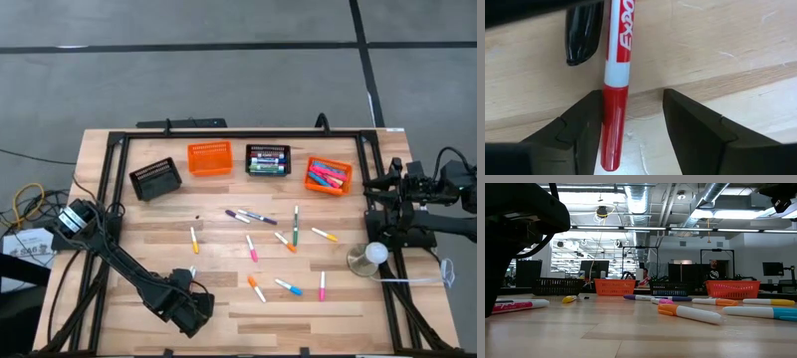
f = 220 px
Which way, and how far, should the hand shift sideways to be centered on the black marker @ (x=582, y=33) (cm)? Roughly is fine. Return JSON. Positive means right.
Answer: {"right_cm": -2}
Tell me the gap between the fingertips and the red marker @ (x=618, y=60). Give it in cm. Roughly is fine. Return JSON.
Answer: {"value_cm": 3}
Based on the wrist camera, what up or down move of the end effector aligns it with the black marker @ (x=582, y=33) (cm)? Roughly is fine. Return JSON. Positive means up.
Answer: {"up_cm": 4}
